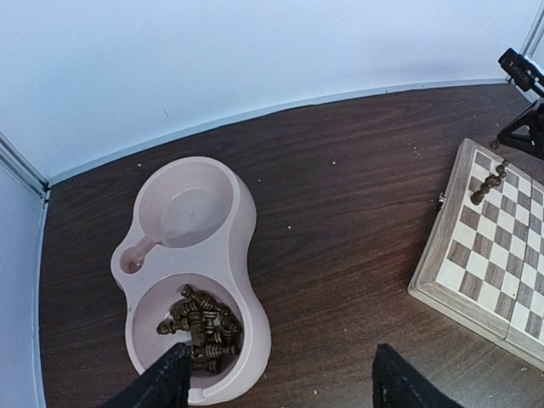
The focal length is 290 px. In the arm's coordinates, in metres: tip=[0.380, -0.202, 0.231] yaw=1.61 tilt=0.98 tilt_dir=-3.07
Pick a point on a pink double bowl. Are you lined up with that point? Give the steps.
Pink double bowl: at (229, 255)
Going straight down, the gripper lands at: (291, 368)
Error right in the picture ≈ -0.063 m
Error up in the picture ≈ 0.113 m
Picture right, in the arm's axes = (cos(yaw), sin(yaw)) = (cos(1.61), sin(1.61)) = (-0.039, 0.999)
Picture up, in the arm's axes = (-sin(yaw), cos(yaw)) = (-0.999, -0.039)
Move = error right × picture right + error up × picture up = -0.063 × (-0.039, 0.999) + 0.113 × (-0.999, -0.039) = (-0.110, -0.067) m
Goal = tip + move = (0.380, -0.202) + (-0.110, -0.067) = (0.270, -0.269) m
Length of the move = √((-0.110)² + (-0.067)²) = 0.129 m
Lined up (within 0.02 m)? 0.129 ≥ 0.02, so no
